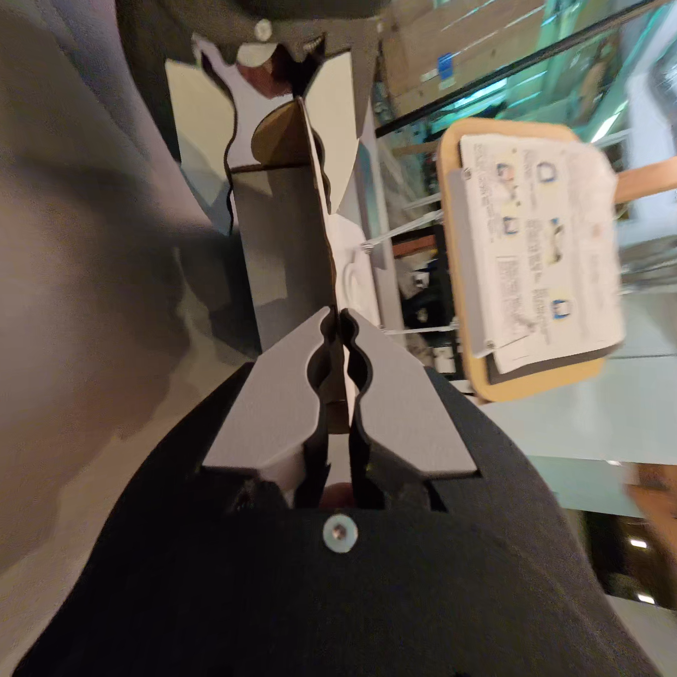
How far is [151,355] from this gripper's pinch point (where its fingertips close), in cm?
11.6

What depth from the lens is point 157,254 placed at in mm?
179

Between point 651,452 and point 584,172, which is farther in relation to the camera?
point 651,452

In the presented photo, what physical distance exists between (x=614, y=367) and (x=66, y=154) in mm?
5077

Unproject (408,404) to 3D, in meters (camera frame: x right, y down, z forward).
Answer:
(0.020, 0.019, 0.080)

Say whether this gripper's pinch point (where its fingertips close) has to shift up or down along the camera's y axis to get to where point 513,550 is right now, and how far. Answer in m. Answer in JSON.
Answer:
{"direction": "down", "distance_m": 0.051}

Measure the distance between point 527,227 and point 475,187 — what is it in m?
0.09

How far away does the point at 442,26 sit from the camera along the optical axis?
294.6cm

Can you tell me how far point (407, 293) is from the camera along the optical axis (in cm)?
376.6

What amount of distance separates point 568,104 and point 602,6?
123.0 cm

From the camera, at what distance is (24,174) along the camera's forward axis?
0.13 m

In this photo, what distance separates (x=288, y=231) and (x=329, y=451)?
0.817ft

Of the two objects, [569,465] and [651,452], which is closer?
[651,452]

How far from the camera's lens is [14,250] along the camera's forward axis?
0.12 m

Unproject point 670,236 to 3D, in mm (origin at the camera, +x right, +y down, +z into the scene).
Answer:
(3372, -1039, 2882)

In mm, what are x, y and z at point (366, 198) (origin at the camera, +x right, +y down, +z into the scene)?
(56, -275, 560)

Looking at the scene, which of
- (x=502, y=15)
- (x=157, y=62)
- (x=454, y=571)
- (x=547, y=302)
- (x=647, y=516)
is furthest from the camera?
(x=647, y=516)

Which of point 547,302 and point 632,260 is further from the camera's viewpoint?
point 632,260

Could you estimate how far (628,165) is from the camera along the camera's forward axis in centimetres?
305.2

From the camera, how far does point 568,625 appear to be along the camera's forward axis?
40mm

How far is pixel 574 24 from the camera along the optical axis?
3615 millimetres

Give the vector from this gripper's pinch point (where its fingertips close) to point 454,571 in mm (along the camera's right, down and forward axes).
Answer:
(18, 52, -107)

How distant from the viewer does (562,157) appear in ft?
1.23

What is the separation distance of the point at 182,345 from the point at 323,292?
0.329 feet

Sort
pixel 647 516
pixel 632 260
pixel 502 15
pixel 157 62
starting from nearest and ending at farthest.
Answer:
pixel 157 62 → pixel 502 15 → pixel 632 260 → pixel 647 516

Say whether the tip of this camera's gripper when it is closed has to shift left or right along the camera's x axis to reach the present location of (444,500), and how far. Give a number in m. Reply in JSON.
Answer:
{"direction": "right", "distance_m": 0.021}

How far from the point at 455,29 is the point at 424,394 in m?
4.41
